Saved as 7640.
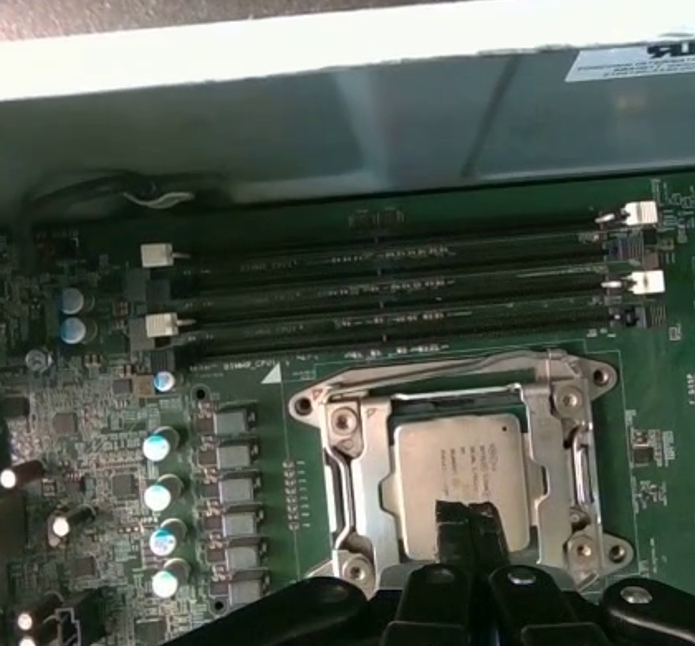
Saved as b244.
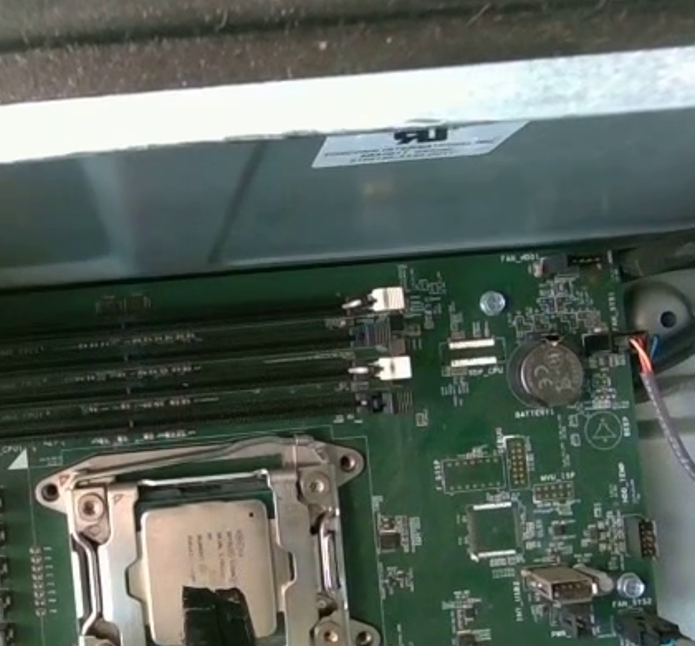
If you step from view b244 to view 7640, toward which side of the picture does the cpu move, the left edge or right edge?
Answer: right edge
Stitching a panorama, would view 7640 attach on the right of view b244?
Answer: no
